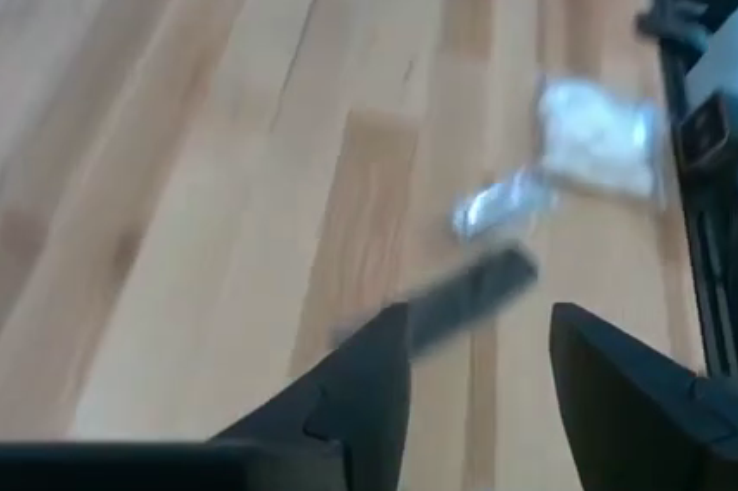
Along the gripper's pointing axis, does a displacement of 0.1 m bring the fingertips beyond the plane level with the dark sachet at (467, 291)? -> No
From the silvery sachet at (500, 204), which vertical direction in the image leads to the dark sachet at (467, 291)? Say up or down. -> Down
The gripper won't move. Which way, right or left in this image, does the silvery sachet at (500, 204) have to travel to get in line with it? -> Left
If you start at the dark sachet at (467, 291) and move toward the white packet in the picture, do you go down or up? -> Up
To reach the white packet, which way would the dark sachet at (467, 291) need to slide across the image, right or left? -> Right
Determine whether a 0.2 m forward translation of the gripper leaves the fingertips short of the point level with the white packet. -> Yes
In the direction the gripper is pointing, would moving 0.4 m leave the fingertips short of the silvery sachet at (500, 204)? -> No
